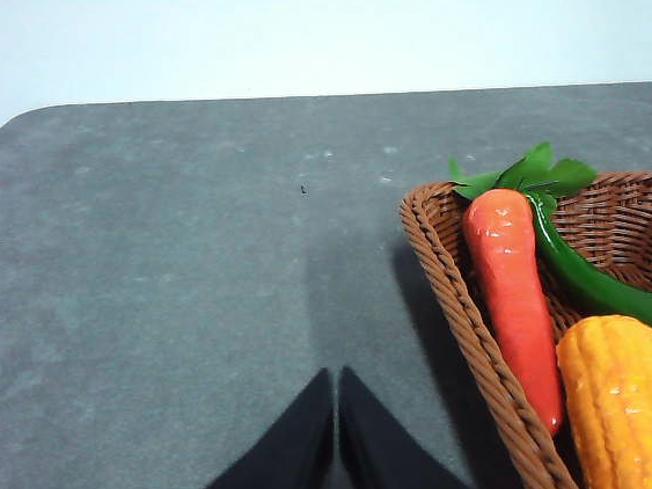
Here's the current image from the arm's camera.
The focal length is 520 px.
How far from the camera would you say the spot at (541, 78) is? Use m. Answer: About 0.739 m
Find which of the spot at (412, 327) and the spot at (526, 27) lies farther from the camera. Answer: The spot at (526, 27)
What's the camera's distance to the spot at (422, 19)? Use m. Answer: About 0.680 m
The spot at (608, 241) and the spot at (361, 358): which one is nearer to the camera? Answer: The spot at (361, 358)
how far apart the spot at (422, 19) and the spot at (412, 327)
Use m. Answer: About 0.502 m
